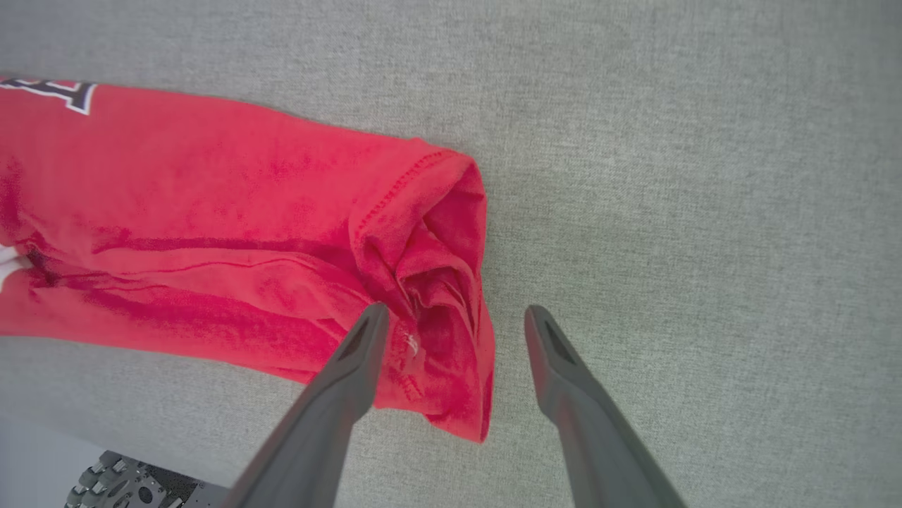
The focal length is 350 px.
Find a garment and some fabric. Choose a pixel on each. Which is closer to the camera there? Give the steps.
Garment: pixel (214, 221), depth ≈ 16.6 cm
Fabric: pixel (678, 128), depth ≈ 14.4 cm
Compare the depths: 14.4 < 16.6
Closer: fabric
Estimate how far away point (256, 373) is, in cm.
18.1
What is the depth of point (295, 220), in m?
0.160
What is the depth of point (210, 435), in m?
0.196
